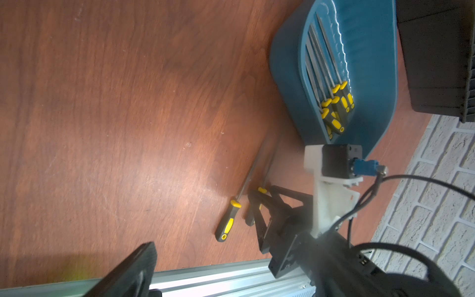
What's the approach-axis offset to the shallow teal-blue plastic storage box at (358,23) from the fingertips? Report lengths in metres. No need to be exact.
0.23 metres
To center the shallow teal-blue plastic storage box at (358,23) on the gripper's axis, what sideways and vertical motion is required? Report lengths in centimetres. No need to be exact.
18 centimetres to the right, 13 centimetres up
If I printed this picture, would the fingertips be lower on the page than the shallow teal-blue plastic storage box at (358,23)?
yes
